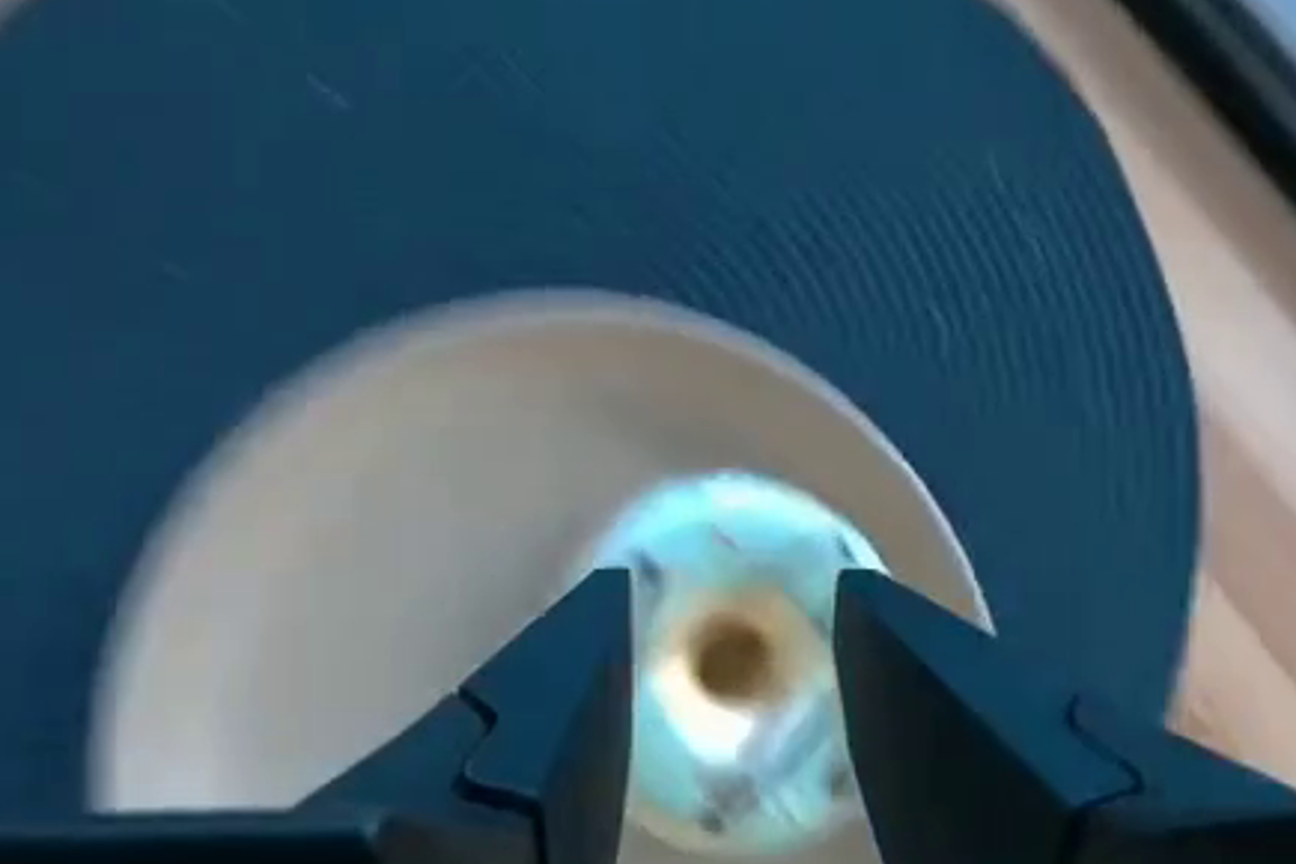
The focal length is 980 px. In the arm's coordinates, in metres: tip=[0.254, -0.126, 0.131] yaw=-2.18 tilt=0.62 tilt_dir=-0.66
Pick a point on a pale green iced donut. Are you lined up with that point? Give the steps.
Pale green iced donut: pixel (731, 564)
Going straight down, the gripper lands at: (694, 653)
Error right in the image ≈ 0.009 m
Error up in the image ≈ 0.019 m
Image right, in the arm's axes = (cos(yaw), sin(yaw)) = (cos(-2.18), sin(-2.18)) = (-0.572, -0.820)
Image up, in the arm's axes = (-sin(yaw), cos(yaw)) = (0.820, -0.572)
Move = error right · image right + error up · image up = 0.009 · (-0.572, -0.820) + 0.019 · (0.820, -0.572) = (0.010, -0.018) m
Goal = tip + move = (0.254, -0.126) + (0.010, -0.018) = (0.264, -0.144) m
Length of the move = √(0.010² + (-0.018)²) = 0.021 m
Lined up (within 0.02 m)? 0.021 ≥ 0.02, so no
